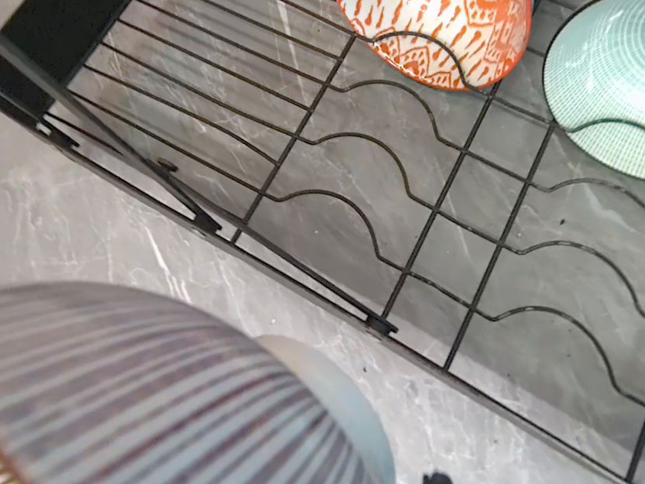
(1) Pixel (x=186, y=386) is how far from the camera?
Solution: 2.6 inches
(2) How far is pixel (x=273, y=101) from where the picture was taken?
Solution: 13.1 inches
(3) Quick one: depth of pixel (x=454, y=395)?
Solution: 10.5 inches
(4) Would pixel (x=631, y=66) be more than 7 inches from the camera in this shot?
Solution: Yes
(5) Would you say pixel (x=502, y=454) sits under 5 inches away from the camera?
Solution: No
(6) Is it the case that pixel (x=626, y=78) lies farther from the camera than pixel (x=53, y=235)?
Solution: No
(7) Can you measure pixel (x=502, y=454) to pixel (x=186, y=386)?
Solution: 9.1 inches
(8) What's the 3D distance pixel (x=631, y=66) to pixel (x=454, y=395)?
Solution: 7.2 inches
